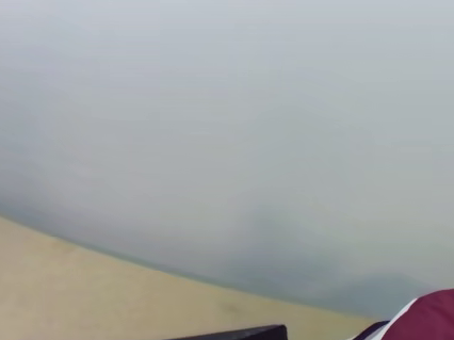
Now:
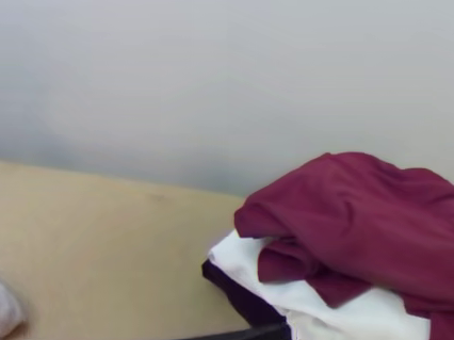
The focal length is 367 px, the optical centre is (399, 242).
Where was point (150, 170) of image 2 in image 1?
[219, 268]
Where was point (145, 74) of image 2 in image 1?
[214, 170]
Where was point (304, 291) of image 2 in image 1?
out of view
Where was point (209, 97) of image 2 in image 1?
[285, 201]
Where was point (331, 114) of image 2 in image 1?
[414, 224]
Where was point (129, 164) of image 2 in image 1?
[195, 260]
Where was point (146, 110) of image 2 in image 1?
[215, 208]
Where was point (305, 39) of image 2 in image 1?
[389, 147]
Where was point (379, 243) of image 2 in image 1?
out of view
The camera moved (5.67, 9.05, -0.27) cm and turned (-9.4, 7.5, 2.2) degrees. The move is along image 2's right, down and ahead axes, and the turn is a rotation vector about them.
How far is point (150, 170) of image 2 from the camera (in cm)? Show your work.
Same point in image 1: (219, 268)
Lens distortion: too large to triangulate
Depth ~ 50.5 cm
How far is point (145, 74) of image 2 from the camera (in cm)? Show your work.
Same point in image 1: (214, 170)
Lens distortion: too large to triangulate
Depth ~ 40.9 cm
